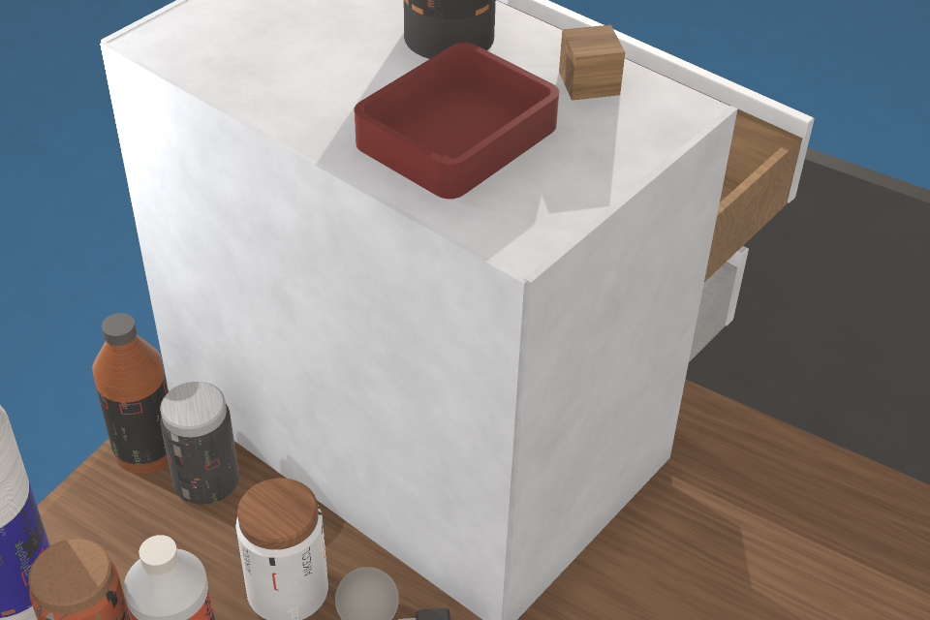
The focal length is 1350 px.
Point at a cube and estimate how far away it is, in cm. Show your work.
Location: (591, 62)
Opposite edges: (588, 27), (595, 97)
Size in pixels = √((595 - 588)² + (97 - 27)²) = 70 px
Physical size ≈ 5.5 cm
Distance = focal length × physical size / size in pixels = 1350 × 5.5 / 70 = 106.1 cm
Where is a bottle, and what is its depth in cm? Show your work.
Location: (167, 583)
Opposite edges: (125, 577), (205, 577)
Size in pixels = 205 - 125 = 80 px
Physical size ≈ 6.6 cm
Distance = focal length × physical size / size in pixels = 1350 × 6.6 / 80 = 111.4 cm
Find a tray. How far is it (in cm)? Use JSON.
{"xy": [456, 119], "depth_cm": 104.8}
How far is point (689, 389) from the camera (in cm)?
143.7
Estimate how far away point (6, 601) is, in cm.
116.0
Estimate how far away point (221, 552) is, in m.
1.275
